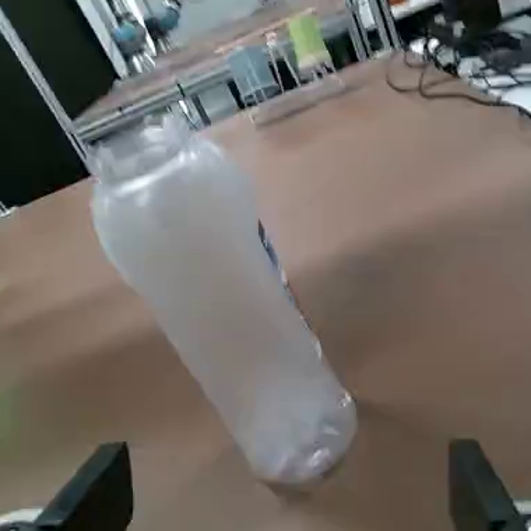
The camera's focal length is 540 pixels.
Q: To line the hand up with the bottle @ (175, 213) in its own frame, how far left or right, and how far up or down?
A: Left by 6.7 cm / up by 6.1 cm.
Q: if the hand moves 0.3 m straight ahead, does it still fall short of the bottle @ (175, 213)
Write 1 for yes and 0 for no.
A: 0
